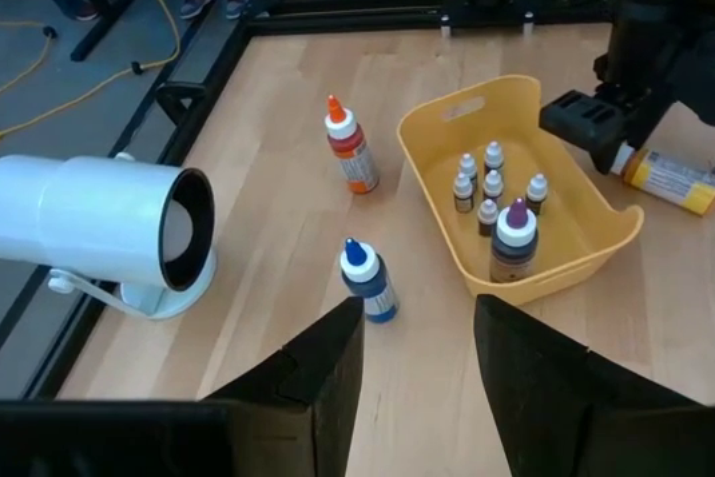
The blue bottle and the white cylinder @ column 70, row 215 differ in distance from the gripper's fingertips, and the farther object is the white cylinder.
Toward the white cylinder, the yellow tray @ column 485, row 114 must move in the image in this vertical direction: down.
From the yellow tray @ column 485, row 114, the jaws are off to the left as seen in the photo.
